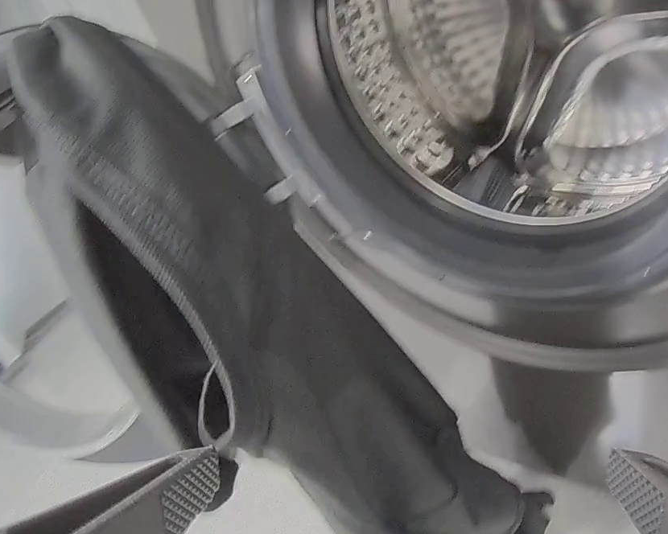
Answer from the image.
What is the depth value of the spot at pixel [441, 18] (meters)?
It's 0.476 meters away.
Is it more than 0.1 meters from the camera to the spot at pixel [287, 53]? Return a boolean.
true
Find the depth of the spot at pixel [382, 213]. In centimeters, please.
Estimated at 35.5 centimeters.
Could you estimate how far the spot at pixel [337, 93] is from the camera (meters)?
It's 0.361 meters away.
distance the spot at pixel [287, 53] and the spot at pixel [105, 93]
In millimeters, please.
It's about 196 millimeters.
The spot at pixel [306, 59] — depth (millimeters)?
Estimated at 324 millimeters.
